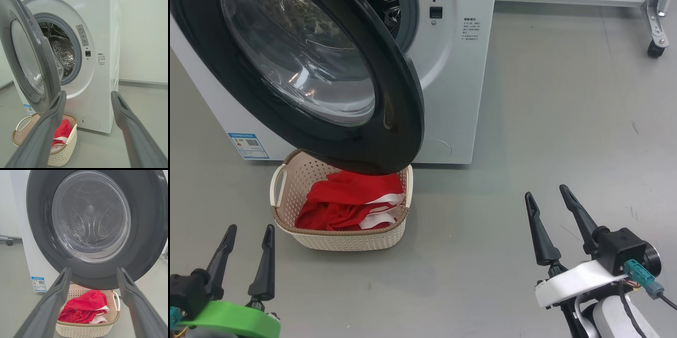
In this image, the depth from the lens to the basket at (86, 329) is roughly 0.437 metres.
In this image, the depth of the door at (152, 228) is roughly 0.270 metres.
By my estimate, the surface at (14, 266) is 0.864 metres from the camera.
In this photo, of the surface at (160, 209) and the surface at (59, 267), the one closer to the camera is the surface at (160, 209).
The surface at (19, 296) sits 0.621 metres from the camera.
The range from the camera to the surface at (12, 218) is 1.121 metres.
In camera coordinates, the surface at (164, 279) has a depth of 0.822 metres.
